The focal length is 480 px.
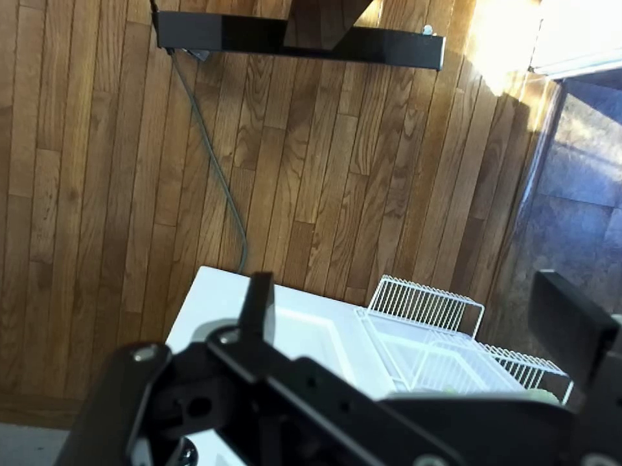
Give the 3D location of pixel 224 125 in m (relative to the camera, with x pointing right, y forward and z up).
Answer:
(-0.219, 1.209, 0.274)

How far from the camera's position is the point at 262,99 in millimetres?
1202

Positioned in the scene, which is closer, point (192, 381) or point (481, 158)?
point (192, 381)

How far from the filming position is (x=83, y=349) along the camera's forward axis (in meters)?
1.34

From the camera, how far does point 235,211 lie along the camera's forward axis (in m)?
1.27

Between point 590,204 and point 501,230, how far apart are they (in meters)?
0.29

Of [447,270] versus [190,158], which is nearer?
[190,158]

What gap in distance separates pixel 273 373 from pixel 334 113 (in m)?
1.19

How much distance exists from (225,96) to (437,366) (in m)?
0.82

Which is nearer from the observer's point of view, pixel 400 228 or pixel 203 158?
pixel 203 158

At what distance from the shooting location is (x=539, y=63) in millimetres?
1247

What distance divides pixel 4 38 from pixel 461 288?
135.0cm

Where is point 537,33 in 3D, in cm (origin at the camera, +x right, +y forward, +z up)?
(59.1, 124.4, 52.1)

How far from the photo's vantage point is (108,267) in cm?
127.6

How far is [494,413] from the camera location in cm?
9.1

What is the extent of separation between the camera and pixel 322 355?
3.068 ft

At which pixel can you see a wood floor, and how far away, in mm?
[110, 214], 1238 mm

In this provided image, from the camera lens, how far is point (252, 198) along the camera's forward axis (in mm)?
1264
